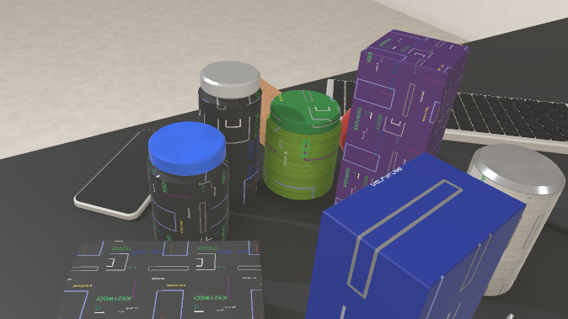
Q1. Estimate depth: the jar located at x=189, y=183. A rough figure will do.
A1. 372 millimetres

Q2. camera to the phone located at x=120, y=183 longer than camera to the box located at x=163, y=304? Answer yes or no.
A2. yes

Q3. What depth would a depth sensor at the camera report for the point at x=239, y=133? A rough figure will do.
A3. 432 millimetres

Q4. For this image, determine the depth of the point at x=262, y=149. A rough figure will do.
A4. 586 millimetres

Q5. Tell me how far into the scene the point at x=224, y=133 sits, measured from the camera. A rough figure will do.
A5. 429 millimetres

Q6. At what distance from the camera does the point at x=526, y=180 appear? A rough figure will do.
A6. 358 millimetres

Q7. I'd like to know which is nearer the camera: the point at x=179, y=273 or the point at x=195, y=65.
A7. the point at x=179, y=273

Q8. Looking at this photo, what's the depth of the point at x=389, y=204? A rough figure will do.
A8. 246 millimetres

